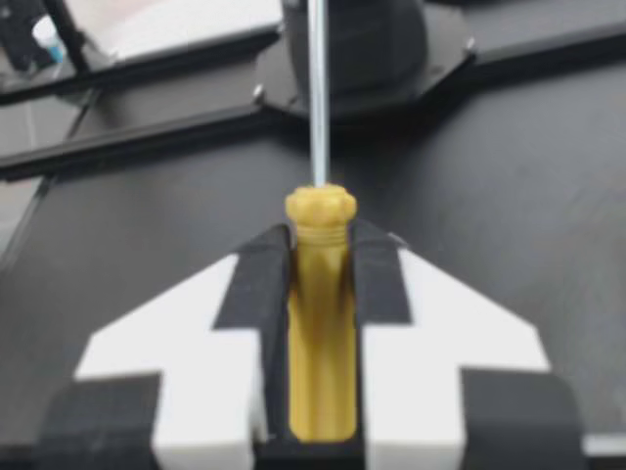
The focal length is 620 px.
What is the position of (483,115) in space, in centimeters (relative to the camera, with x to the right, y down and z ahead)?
(14.7, -11.0, 52.8)

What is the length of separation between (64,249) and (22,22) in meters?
2.745

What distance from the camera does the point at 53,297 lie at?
0.467 m

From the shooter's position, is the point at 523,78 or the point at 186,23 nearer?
the point at 523,78

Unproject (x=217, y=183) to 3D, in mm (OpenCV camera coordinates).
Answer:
(-79, -52, 535)

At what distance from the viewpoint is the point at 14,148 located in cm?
64.9

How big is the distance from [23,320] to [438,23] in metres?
0.446

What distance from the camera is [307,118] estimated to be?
54.5cm

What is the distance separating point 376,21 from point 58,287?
0.327 metres

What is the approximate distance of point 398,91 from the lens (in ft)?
1.746

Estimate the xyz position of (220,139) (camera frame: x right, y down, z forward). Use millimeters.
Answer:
(-85, -99, 591)

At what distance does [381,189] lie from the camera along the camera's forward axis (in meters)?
0.481

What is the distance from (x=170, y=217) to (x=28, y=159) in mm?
200

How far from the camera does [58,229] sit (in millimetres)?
535

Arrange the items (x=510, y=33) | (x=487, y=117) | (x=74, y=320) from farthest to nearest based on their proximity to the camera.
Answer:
(x=510, y=33), (x=487, y=117), (x=74, y=320)

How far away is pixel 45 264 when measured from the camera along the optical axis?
50.1 cm

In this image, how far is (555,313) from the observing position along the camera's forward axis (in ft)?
1.181

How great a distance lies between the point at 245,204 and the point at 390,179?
11.7cm

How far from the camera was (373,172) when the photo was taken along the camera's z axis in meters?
0.500

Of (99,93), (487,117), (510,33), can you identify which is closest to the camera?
(487,117)

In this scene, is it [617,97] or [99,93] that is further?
[99,93]

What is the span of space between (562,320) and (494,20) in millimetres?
415
